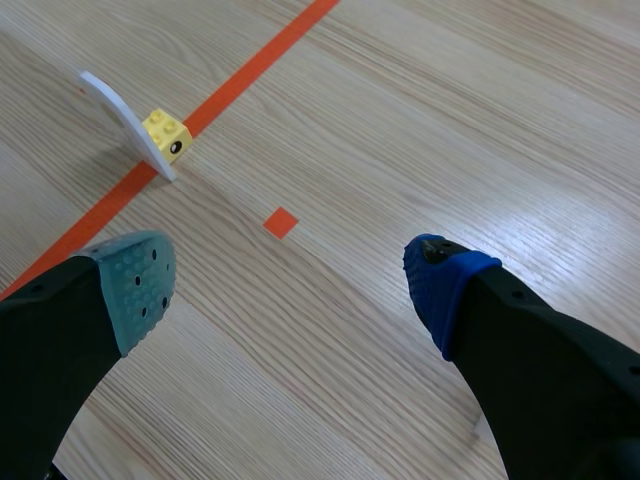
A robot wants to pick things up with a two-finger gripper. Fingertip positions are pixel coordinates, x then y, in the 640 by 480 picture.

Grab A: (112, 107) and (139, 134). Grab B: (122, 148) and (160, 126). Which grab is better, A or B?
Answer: B

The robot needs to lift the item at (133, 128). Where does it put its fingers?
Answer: [[108, 136], [142, 105]]

